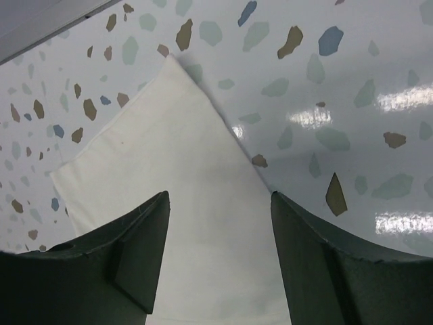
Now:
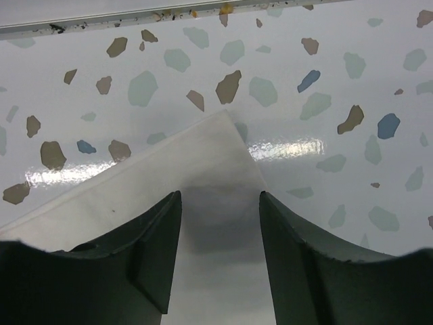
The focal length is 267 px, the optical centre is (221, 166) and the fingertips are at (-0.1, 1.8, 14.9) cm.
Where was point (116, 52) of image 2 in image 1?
[111, 26]
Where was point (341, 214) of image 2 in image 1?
[288, 136]
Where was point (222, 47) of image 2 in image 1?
[176, 2]
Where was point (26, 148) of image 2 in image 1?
[76, 106]
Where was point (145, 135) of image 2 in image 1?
[135, 85]
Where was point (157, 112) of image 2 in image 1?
[141, 66]
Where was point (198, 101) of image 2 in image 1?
[165, 53]
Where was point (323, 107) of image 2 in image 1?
[262, 35]
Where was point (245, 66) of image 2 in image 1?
[194, 13]
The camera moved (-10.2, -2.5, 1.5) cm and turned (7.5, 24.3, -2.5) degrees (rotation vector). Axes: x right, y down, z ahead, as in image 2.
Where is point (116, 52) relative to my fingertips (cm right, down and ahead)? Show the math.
In image 1: (111, 26)
Lens distortion: small
With the camera's turn undone = (111, 26) rotated by (-7.5, -24.3, 2.5) degrees = (-37, 23)
Disparity in x = -37 - 116 = -153 px
Pixels from centre = -37 - 221 = -258 px
Depth = (focal length * move right - pixels from centre * move ahead) / disparity = (267 * (-10.2) - (-258) * 1.5) / (-153) = (-2723.4 - (-387)) / (-153) = -2336.4 / (-153) = 15.3 cm
Right of the camera: about -6.1 cm
Down from the camera: about -6.6 cm
Offset = (right, down, depth) - fingertips = (-6.1, -6.6, 15.3) - (-0.1, 1.8, 14.9) = (-6.0, -8.4, 0.4) cm
Between the fingers? no
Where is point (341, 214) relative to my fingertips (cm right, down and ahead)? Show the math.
In image 1: (288, 136)
Lens distortion: small
With the camera's turn undone = (288, 136) rotated by (-7.5, -24.3, 2.5) degrees = (173, 172)
Disparity in x = 173 - 341 = -168 px
Pixels from centre = 173 - 221 = -48 px
Depth = (focal length * move right - pixels from centre * move ahead) / disparity = (267 * (-10.2) - (-48) * 1.5) / (-168) = (-2723.4 - (-72)) / (-168) = -2651.4 / (-168) = 15.8 cm
Right of the camera = (x - centre x) * depth / focal length = (341 - 221) * 15.8 / 267 = 7.1 cm
Down from the camera = (y - centre y) * depth / focal length = (214 - 166) * 15.8 / 267 = 2.8 cm
Offset = (right, down, depth) - fingertips = (7.1, 2.8, 15.8) - (-0.1, 1.8, 14.9) = (7.2, 1.0, 0.9) cm
Between the fingers? no
